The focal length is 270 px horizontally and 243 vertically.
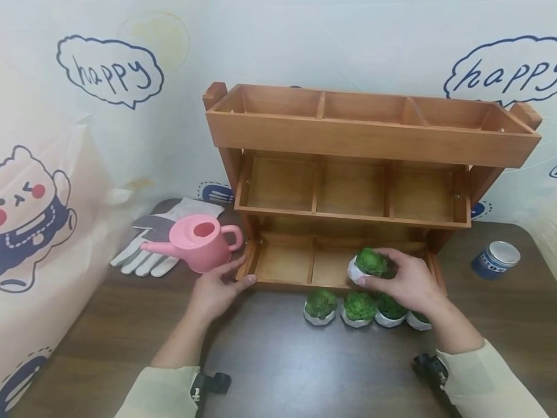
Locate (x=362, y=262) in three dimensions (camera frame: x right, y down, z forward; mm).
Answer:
(152, 107, 478)

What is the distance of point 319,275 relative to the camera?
605 millimetres

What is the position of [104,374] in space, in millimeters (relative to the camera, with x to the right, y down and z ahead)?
(-289, 312, 516)

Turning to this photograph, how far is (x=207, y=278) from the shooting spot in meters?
0.533

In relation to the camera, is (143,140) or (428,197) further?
(143,140)

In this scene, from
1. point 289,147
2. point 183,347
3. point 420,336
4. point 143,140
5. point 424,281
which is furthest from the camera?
point 143,140

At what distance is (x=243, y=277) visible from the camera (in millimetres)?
568

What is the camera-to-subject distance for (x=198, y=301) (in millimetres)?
496

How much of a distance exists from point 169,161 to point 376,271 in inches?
20.14

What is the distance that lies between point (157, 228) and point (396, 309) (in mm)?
612

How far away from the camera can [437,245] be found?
548 mm

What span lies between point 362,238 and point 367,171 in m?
0.218

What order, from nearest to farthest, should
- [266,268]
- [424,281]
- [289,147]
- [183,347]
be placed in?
[289,147], [424,281], [183,347], [266,268]

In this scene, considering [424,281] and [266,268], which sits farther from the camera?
[266,268]

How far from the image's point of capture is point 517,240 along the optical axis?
2.086 feet

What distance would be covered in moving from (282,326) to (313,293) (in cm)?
9.8

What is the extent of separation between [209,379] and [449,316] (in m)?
0.379

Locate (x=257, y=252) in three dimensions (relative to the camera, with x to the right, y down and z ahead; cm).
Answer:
(-4.6, 10.9, 63.0)

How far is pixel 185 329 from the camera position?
1.528ft

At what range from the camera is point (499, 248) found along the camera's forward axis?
521mm

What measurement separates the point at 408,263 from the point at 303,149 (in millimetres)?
268

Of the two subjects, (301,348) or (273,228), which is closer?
(301,348)

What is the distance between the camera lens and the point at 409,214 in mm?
467
